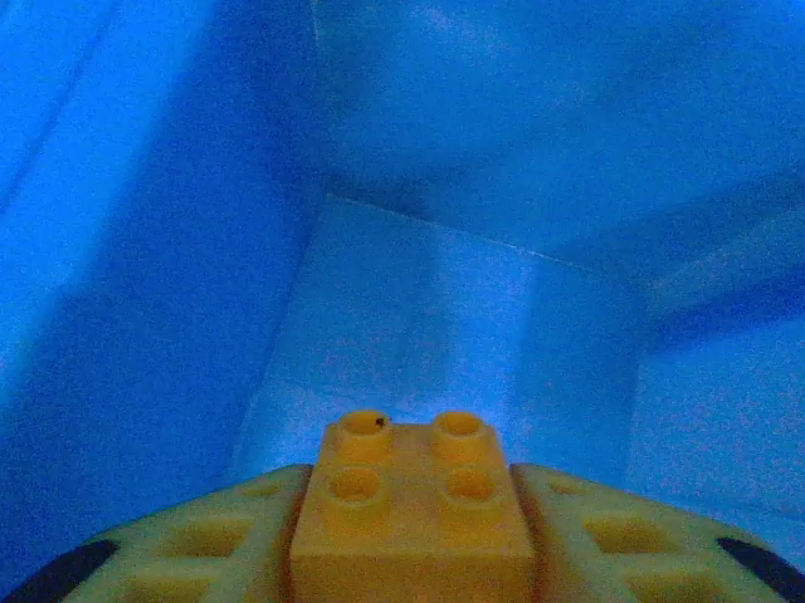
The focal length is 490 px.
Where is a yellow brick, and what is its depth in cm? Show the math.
Location: (414, 509)
Edge pixels: (302, 506), (521, 506)
Size in pixels = 521 - 302 = 219 px
Actual size ≈ 3.2 cm
Distance from the camera = focal length · actual size / size in pixels = 490 · 3.2 / 219 = 7.2 cm
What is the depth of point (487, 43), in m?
0.114
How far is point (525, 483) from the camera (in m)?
0.080
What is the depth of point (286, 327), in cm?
16.4
